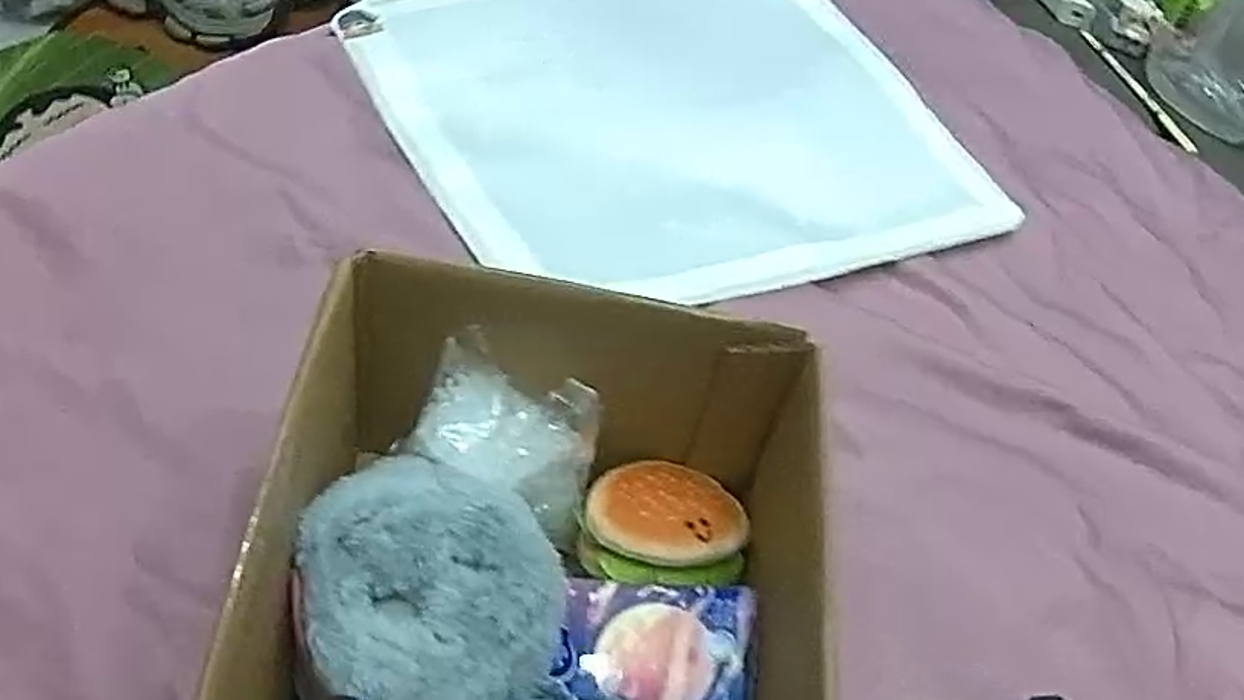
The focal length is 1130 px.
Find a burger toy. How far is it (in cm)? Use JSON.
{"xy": [666, 516], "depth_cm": 37.4}
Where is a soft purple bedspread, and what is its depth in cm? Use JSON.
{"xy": [1165, 493], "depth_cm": 50.0}
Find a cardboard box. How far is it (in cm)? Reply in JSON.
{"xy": [785, 645], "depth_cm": 32.4}
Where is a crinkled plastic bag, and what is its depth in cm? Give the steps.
Location: (504, 417)
Endpoints: (429, 393), (587, 474)
Apparent size = sqrt((587 - 429)^2 + (474 - 393)^2) = 178 px
Real size ≈ 5.9 cm
Depth = focal length * real size / apparent size = 1130 * 5.9 / 178 = 37.5 cm
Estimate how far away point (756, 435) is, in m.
0.389
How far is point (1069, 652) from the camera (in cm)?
42.6
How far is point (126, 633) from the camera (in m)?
0.333
